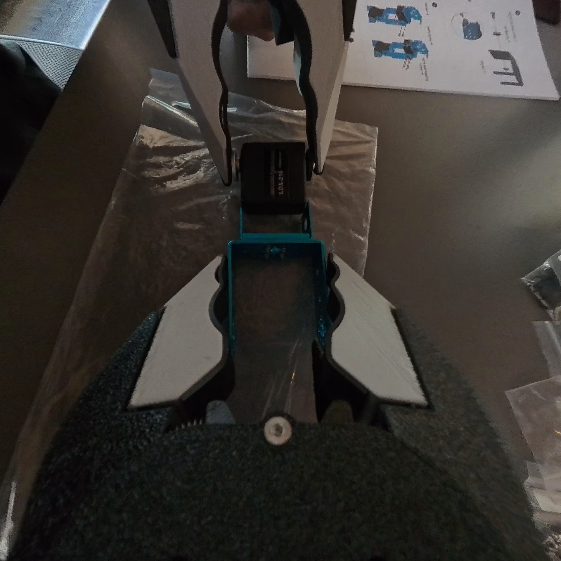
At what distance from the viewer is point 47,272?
14.3 cm

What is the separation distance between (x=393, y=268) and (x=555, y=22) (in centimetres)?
33.1

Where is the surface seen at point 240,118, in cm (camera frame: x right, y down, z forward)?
(-3.0, -12.3, 17.9)

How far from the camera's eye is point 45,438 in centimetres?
12.5

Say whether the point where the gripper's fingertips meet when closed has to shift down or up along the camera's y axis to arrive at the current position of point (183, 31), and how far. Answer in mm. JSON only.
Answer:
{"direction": "up", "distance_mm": 104}

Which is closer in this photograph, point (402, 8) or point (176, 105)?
point (176, 105)

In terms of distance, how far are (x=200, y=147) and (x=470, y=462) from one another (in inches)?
8.13

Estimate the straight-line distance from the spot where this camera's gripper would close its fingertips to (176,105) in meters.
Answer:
0.142

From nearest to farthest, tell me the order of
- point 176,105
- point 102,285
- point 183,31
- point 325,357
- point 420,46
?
point 325,357
point 183,31
point 102,285
point 176,105
point 420,46

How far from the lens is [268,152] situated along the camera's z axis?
14.7 cm

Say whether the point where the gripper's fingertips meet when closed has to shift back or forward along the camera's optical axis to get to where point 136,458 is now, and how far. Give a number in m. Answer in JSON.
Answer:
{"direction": "back", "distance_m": 0.105}

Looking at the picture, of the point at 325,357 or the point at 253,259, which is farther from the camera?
the point at 253,259

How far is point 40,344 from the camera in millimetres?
134

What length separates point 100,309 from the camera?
142mm

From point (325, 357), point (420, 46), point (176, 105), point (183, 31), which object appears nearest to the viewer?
point (325, 357)

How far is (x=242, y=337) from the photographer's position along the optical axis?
0.482 feet

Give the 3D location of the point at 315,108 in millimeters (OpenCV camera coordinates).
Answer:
(20, -100, 136)

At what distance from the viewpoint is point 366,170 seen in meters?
0.182

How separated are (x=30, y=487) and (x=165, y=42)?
23.2 centimetres

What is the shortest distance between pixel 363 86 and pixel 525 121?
151 mm

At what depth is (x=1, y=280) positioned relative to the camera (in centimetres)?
13.9

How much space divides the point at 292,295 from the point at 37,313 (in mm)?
151

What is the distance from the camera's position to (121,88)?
174 millimetres

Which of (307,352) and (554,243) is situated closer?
(307,352)

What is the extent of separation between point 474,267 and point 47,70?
0.522 metres

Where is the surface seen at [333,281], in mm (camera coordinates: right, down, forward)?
(24, 0, 108)

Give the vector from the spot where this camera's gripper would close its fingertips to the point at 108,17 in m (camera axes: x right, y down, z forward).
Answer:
(-0.135, -0.193, 0.034)
